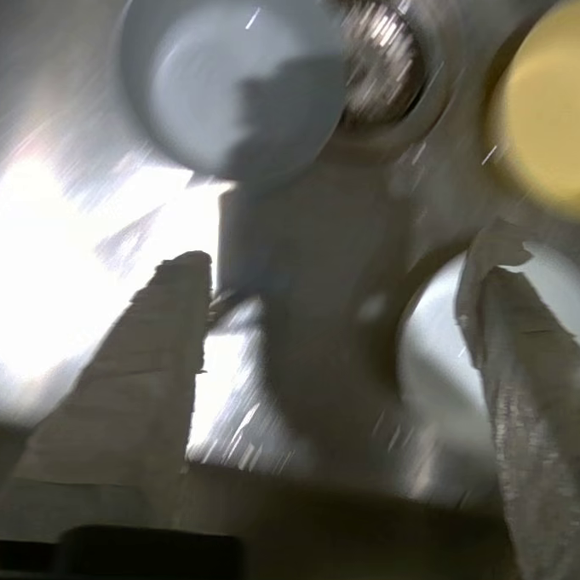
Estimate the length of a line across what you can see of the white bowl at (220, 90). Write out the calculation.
Physical span ≈ 11.8 cm
Edge pixels: (126, 90), (344, 90)
Span in the image = 344 − 126 = 218 px
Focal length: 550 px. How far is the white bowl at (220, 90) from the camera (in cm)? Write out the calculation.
Depth = focal length × physical span / span in the image = 550 × 11.8 / 218 = 29.8 cm
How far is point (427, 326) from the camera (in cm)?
34.5
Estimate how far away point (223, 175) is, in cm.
31.5
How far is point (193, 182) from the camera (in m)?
0.32
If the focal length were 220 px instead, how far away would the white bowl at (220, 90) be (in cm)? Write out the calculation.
Depth = focal length × physical span / span in the image = 220 × 11.8 / 218 = 11.9 cm
